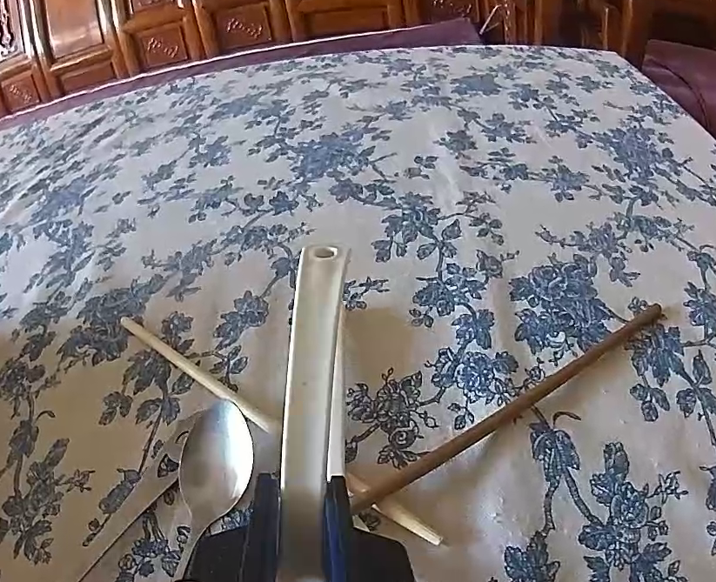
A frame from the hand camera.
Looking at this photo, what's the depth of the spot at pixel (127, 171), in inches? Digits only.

16.5

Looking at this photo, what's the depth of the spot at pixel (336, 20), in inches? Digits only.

44.6

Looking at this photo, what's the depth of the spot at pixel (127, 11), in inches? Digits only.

45.2

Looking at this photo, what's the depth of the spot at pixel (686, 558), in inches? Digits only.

5.4

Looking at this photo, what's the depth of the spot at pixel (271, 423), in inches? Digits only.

7.9

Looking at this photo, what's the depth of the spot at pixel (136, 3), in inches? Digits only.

44.8

